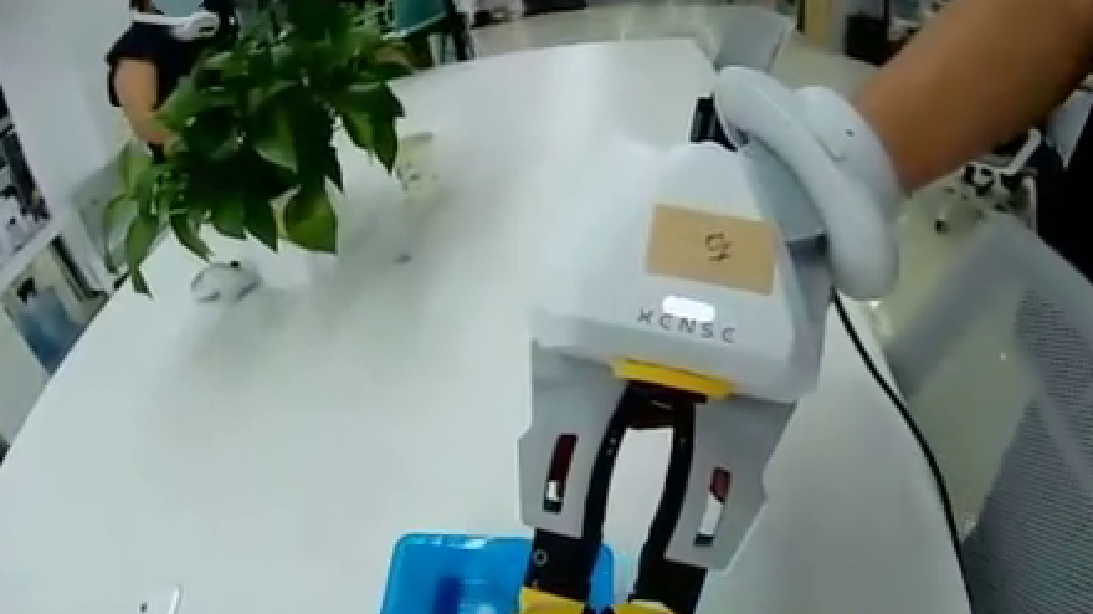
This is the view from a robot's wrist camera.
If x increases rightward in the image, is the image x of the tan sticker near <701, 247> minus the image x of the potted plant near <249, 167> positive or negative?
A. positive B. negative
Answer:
A
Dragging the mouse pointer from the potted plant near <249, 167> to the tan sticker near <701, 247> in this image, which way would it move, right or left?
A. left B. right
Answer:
B
